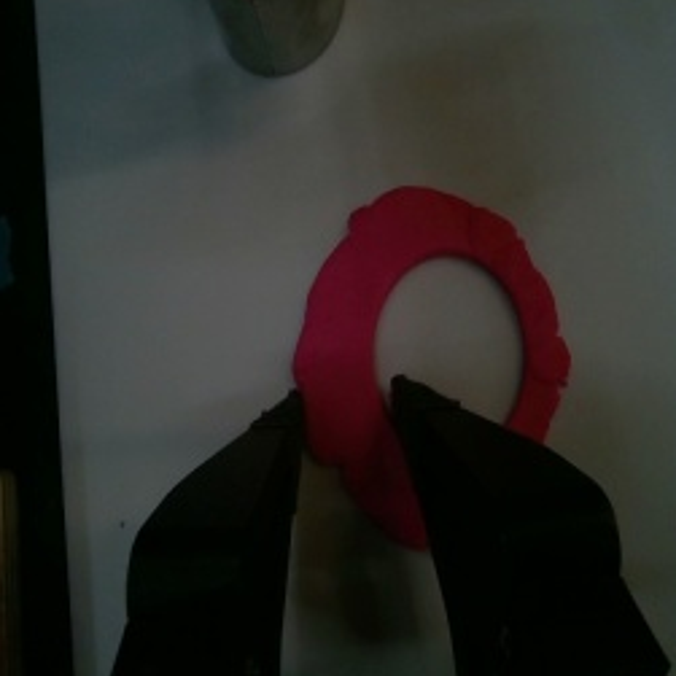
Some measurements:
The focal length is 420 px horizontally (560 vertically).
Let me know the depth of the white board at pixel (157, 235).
0.167 metres
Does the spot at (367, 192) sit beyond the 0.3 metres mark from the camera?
no
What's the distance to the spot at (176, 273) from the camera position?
0.164 metres
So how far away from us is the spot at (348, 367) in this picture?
0.146 metres
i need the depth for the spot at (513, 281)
0.146 metres
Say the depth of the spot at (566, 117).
0.155 metres
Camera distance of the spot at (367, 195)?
0.160 metres
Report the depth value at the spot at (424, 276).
0.152 metres
